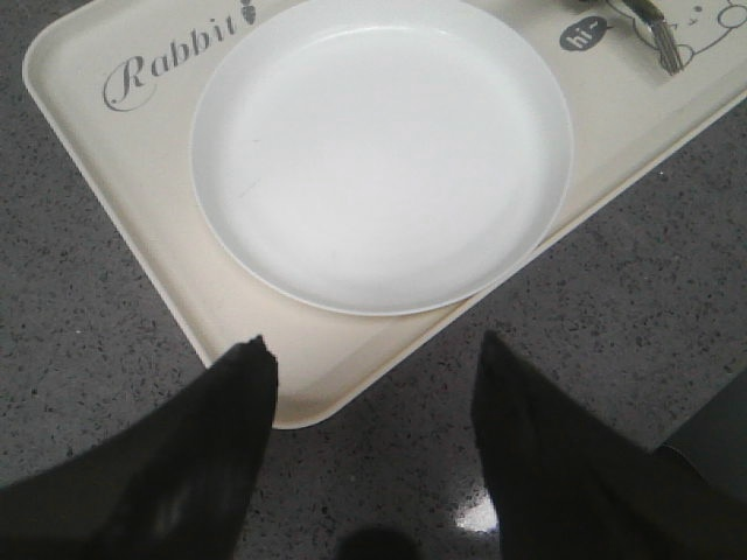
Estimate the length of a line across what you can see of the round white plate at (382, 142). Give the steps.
Actual size: about 18.2 cm
Edges: (192, 157), (571, 157)
Size in pixels = 571 - 192 = 379 px
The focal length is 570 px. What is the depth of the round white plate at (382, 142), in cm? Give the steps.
Distance = focal length * actual size / size in pixels = 570 * 18.2 / 379 = 27.4 cm
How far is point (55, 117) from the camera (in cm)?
29.9
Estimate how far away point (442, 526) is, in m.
0.228
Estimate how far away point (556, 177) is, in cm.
27.5
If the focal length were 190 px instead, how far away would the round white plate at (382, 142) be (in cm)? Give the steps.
Distance = focal length * actual size / size in pixels = 190 * 18.2 / 379 = 9.1 cm
